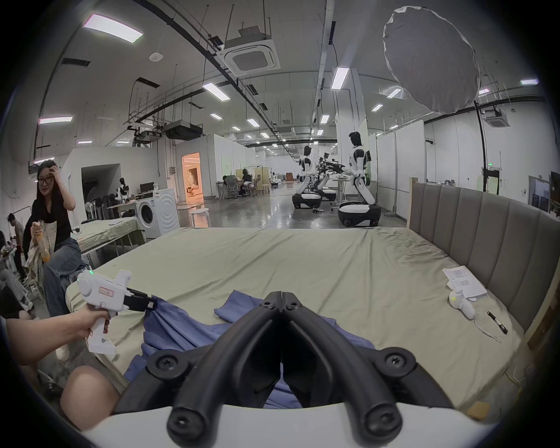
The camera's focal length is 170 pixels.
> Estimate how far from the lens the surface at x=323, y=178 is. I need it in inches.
202.4
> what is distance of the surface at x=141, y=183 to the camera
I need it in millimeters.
5706
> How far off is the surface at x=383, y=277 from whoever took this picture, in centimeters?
52.7
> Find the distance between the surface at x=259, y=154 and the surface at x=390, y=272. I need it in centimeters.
863.3
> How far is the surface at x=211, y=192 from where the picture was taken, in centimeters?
752.5
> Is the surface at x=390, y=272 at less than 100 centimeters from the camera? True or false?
True.
